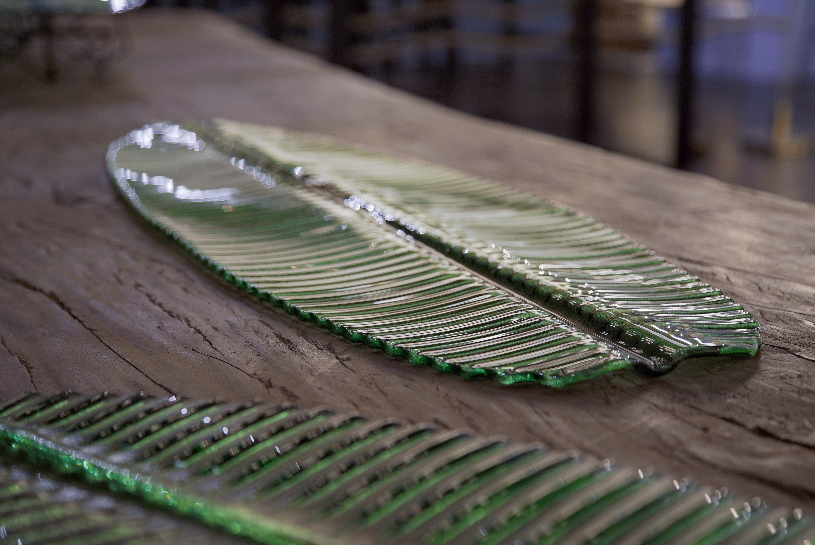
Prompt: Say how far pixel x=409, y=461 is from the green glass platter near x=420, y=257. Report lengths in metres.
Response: 0.198

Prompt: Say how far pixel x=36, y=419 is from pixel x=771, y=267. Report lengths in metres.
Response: 0.412

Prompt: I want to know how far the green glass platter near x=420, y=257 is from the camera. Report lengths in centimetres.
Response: 72.1

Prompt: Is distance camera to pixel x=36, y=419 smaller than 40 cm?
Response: no

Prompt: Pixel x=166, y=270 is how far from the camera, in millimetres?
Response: 771

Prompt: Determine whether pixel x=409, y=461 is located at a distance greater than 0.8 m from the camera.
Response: no

